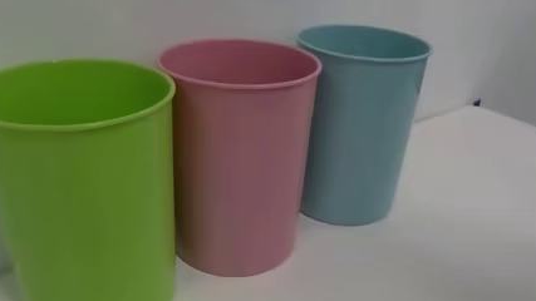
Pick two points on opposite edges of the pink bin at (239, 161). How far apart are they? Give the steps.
Actual size ≈ 26.9 cm
Edge pixels: (239, 39), (239, 276)
Size in pixels = 276 - 39 = 237 px
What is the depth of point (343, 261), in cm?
59.1
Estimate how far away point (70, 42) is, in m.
0.474
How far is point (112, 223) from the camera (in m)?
0.396
